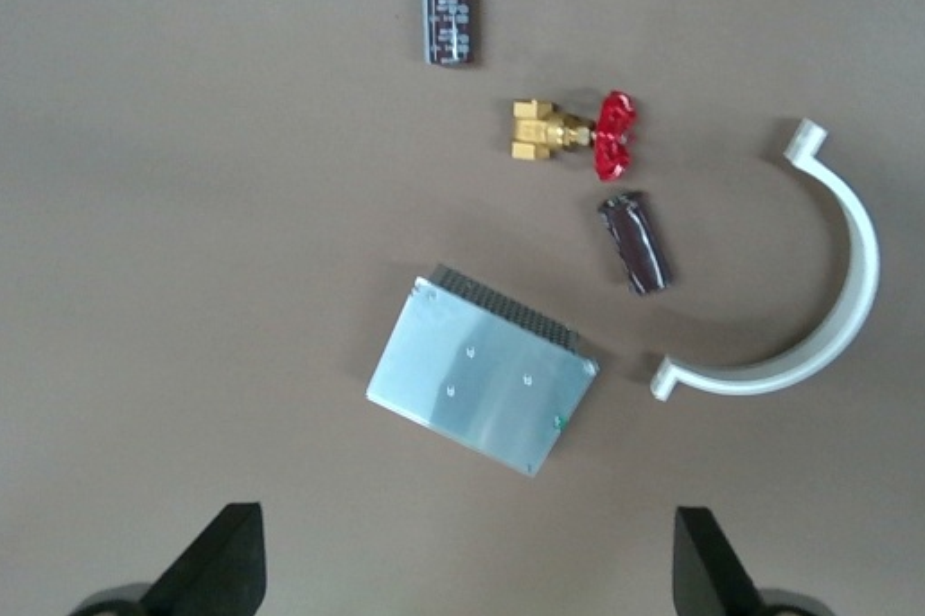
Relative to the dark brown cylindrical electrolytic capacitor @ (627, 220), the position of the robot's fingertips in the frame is lower.
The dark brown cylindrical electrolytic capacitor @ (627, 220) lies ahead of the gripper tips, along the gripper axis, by 0.276 m.
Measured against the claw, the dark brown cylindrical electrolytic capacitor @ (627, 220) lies right.
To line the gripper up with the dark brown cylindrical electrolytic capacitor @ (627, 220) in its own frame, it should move 0.081 m to the right and 0.076 m up.
